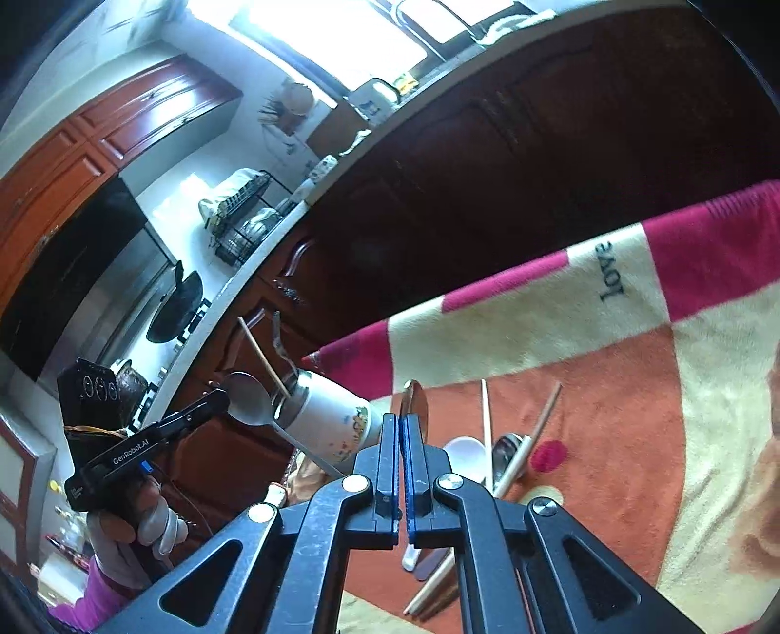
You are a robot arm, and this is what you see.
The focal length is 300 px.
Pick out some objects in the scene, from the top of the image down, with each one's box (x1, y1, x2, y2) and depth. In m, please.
white electric kettle: [348, 78, 401, 125], 0.959 m
black dish rack: [212, 170, 292, 266], 1.331 m
black frying pan: [146, 260, 203, 343], 0.861 m
white ceramic mug: [274, 371, 382, 473], 0.345 m
wooden chopstick: [403, 382, 562, 616], 0.213 m
white spoon: [401, 436, 486, 572], 0.268 m

